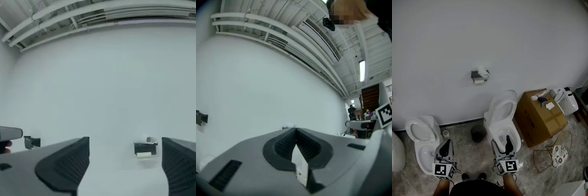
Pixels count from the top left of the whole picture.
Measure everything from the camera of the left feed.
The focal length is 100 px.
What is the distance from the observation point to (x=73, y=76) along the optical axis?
112.1cm

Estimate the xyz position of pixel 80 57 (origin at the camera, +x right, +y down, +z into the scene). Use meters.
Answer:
(-0.225, -0.489, 1.179)

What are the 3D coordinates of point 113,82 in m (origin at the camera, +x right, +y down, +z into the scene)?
(0.145, -0.155, 0.935)

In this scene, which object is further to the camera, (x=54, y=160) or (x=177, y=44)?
(x=177, y=44)

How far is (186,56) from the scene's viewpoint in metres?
0.73

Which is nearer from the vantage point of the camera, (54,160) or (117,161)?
(54,160)

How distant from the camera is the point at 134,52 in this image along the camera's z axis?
953mm

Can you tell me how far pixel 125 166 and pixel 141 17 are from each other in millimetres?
1727

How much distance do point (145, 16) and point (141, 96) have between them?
114.7cm

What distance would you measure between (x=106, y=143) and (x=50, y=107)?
0.73 metres

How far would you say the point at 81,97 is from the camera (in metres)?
1.00

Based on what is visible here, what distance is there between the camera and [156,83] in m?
0.78

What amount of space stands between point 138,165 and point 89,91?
2.573 feet

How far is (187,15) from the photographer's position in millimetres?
733

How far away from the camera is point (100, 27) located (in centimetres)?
125.1

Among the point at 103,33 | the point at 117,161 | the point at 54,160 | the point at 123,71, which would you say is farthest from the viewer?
the point at 103,33

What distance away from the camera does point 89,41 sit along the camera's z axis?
122.4 cm
